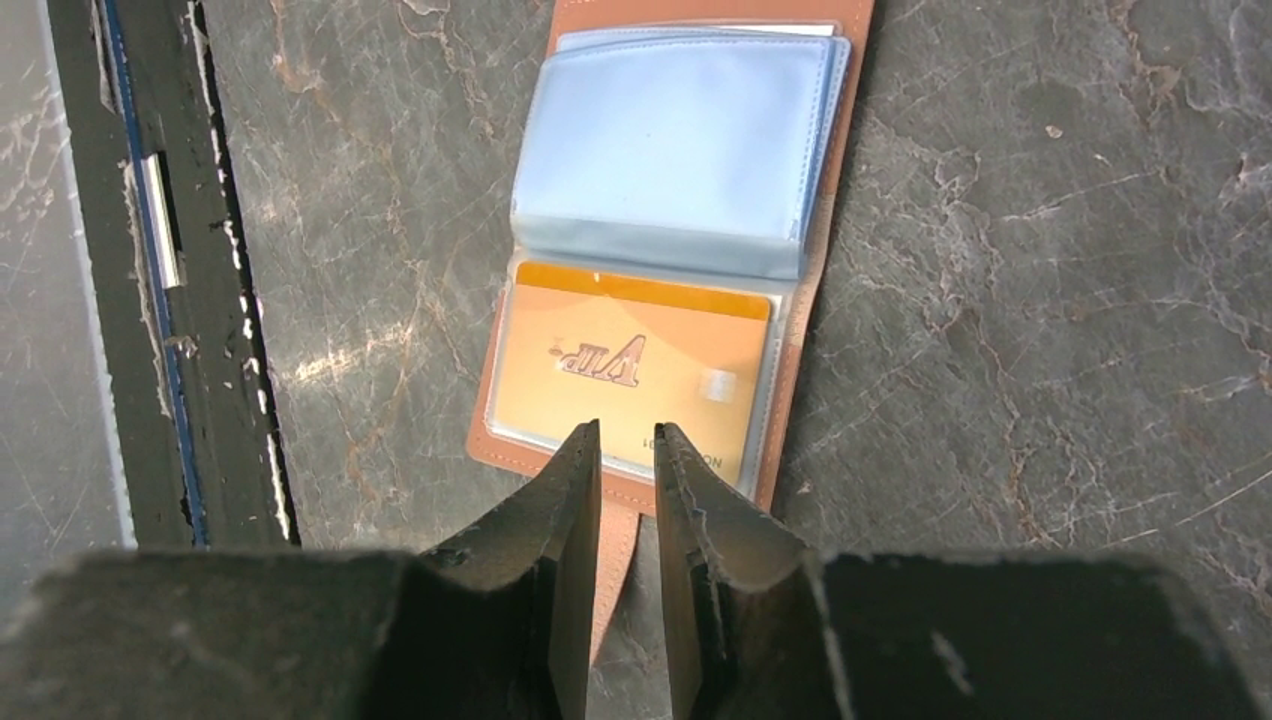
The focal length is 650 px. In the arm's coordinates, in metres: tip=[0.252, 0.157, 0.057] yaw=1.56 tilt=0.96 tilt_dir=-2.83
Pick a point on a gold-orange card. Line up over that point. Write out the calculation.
Gold-orange card: pixel (629, 351)
Where the gripper would land: (698, 418)
Offset right in the picture ≈ -0.017 m
Offset up in the picture ≈ 0.020 m
Picture right, in the arm's axes = (cos(yaw), sin(yaw)) = (cos(1.56), sin(1.56)) = (0.011, 1.000)
Picture up, in the arm's axes = (-sin(yaw), cos(yaw)) = (-1.000, 0.011)
Move = offset right * picture right + offset up * picture up = -0.017 * (0.011, 1.000) + 0.020 * (-1.000, 0.011) = (-0.020, -0.017) m
Target = tip + move = (0.252, 0.157) + (-0.020, -0.017) = (0.232, 0.140) m
Distance to move = sqrt((-0.020)^2 + (-0.017)^2) = 0.026 m
Lined up before the move (within 0.02 m)? 0.026 >= 0.02, so no
